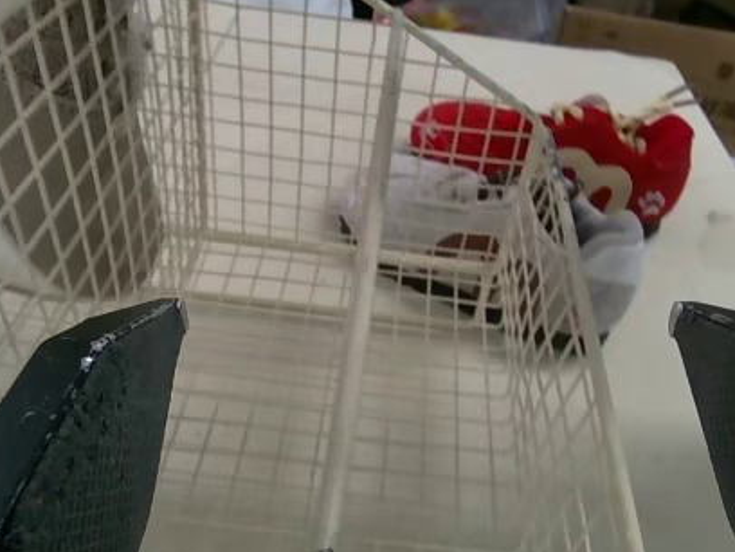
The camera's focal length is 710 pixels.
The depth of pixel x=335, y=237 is 38.4 centimetres.
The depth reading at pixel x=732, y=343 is 8.4 centimetres.
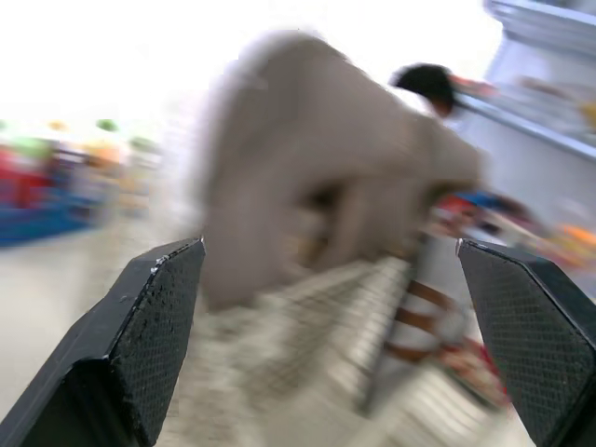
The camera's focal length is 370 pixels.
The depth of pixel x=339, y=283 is 27.7 centimetres.
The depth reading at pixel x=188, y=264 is 8.9 centimetres.
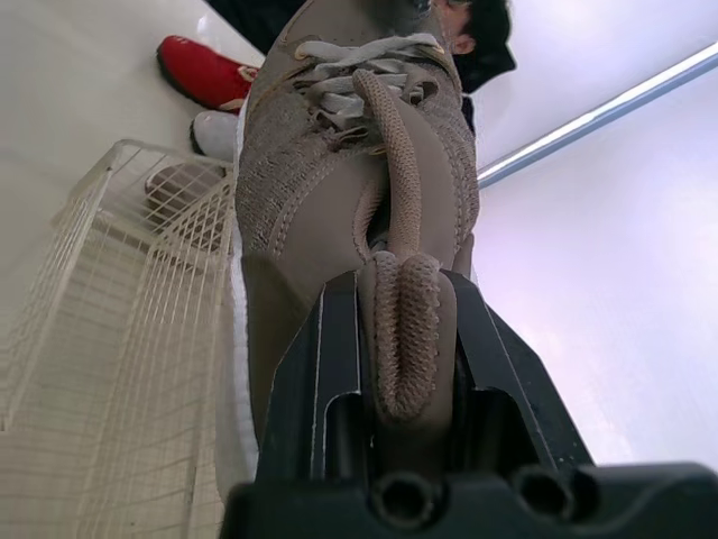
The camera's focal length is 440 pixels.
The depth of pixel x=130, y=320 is 35.2 centimetres.
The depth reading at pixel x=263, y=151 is 13.9 centimetres.
